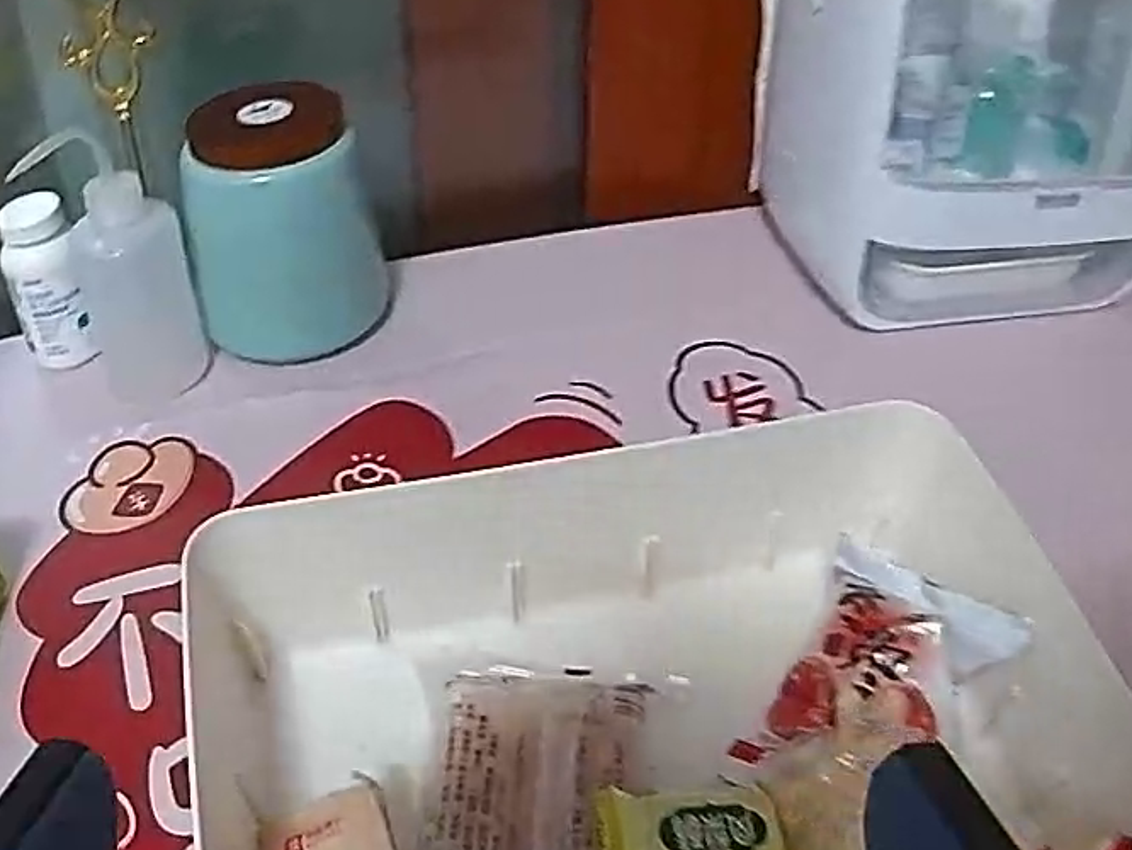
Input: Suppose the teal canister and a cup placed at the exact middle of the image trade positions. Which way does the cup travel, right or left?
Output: left
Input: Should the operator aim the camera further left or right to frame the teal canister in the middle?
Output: left
